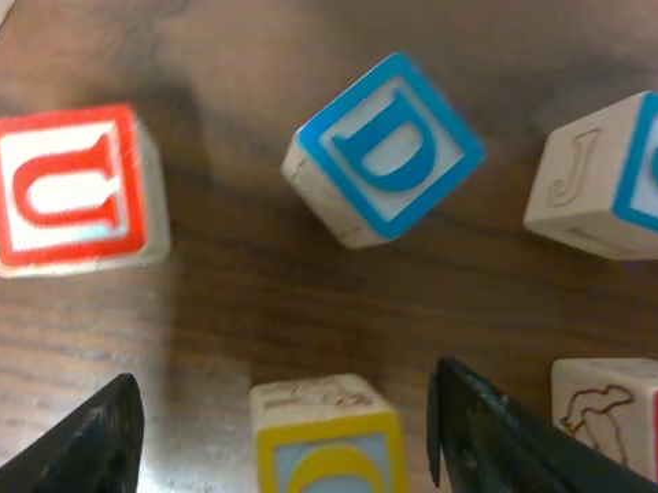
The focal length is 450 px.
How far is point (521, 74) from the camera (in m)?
0.129
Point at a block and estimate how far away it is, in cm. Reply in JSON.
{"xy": [384, 151], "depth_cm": 9.1}
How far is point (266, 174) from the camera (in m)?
0.120
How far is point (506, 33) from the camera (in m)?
0.129
